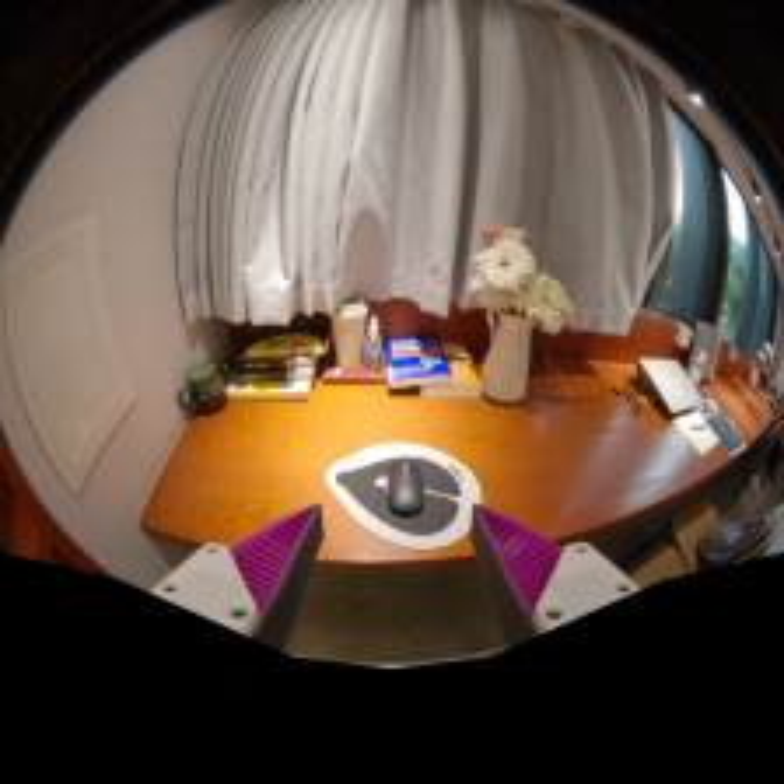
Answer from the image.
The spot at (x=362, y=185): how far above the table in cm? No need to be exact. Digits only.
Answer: 46
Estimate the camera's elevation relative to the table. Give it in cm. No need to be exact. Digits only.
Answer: 42
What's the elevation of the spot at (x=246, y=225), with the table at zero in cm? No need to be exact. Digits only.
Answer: 40
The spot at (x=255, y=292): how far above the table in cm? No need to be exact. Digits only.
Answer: 26
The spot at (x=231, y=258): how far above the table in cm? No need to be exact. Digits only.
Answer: 34
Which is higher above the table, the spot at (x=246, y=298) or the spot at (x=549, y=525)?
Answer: spot at (x=246, y=298)
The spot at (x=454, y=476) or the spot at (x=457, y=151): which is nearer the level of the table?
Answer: spot at (x=454, y=476)
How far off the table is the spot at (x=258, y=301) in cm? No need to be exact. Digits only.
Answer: 24
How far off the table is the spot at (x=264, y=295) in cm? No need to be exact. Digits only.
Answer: 25
